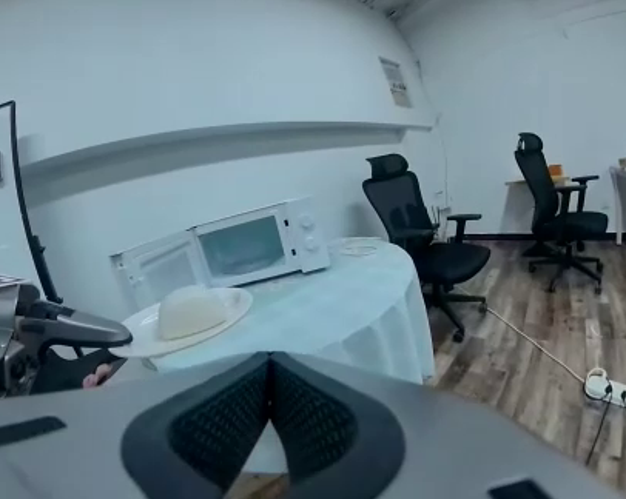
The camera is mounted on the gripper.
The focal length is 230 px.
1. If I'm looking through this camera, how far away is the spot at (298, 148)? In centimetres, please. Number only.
144.6
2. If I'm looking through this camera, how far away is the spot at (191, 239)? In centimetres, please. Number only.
70.6
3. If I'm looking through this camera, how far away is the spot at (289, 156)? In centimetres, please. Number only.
140.4
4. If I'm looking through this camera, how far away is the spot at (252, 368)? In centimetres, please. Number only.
9.1
